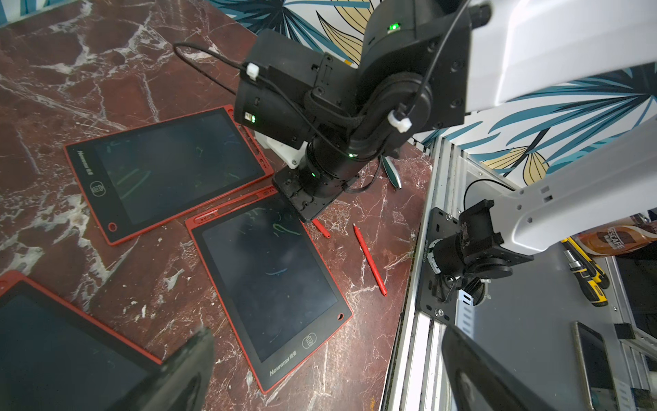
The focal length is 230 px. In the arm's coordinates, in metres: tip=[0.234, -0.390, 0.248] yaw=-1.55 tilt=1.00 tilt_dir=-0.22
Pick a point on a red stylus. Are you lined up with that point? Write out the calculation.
Red stylus: at (359, 236)
Where the gripper would land if it went straight down: (263, 335)
Offset right in the picture ≈ 0.141 m
Offset up in the picture ≈ 0.138 m
Picture right, in the arm's axes = (cos(yaw), sin(yaw)) = (cos(-1.55), sin(-1.55)) = (0.021, -1.000)
Picture up, in the arm's axes = (-sin(yaw), cos(yaw)) = (1.000, 0.021)
Move = offset right × picture right + offset up × picture up = 0.141 × (0.021, -1.000) + 0.138 × (1.000, 0.021) = (0.141, -0.138) m
New position = tip + move = (0.234, -0.390) + (0.141, -0.138) = (0.375, -0.528) m
Length of the move = √(0.141² + (-0.138)²) = 0.197 m
Lined up (within 0.02 m)? 0.197 ≥ 0.02, so no
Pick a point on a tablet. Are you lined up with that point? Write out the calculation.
Tablet: at (156, 170)
Where the gripper would land if it went straight down: (263, 335)
Offset right in the picture ≈ -0.170 m
Offset up in the picture ≈ 0.190 m
Picture right, in the arm's axes = (cos(yaw), sin(yaw)) = (cos(-1.55), sin(-1.55)) = (0.021, -1.000)
Picture up, in the arm's axes = (-sin(yaw), cos(yaw)) = (1.000, 0.021)
Move = offset right × picture right + offset up × picture up = -0.170 × (0.021, -1.000) + 0.190 × (1.000, 0.021) = (0.186, 0.174) m
New position = tip + move = (0.234, -0.390) + (0.186, 0.174) = (0.420, -0.216) m
Length of the move = √(0.186² + 0.174²) = 0.255 m
Lined up (within 0.02 m)? 0.255 ≥ 0.02, so no
